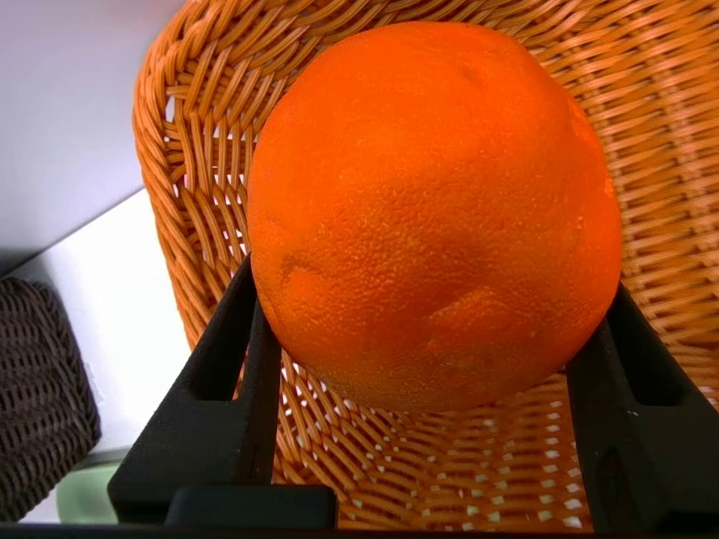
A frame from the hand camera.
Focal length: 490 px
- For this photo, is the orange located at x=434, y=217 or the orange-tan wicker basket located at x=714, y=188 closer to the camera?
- The orange
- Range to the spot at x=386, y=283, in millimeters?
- 76 mm
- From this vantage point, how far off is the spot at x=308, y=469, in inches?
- 6.9 in
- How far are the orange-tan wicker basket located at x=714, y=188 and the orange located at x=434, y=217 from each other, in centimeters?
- 13.7 cm
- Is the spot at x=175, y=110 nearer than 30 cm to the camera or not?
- Yes
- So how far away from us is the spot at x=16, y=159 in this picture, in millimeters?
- 232 mm
